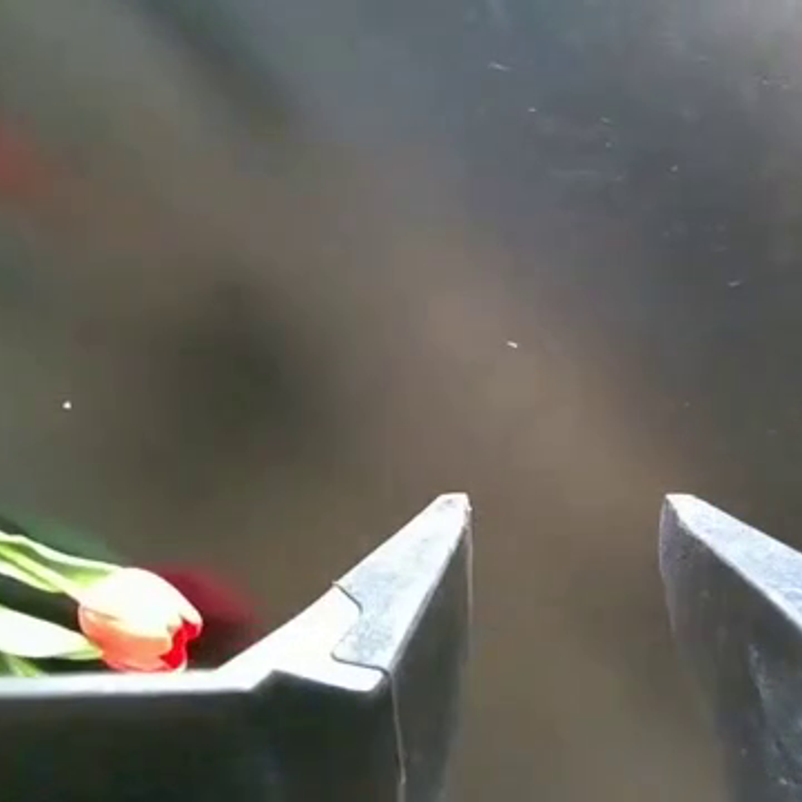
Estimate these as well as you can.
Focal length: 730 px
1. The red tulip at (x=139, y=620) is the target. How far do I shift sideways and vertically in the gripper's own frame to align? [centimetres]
14.6 to the left, then 10.9 down
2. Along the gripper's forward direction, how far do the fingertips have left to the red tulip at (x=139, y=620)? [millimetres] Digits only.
119
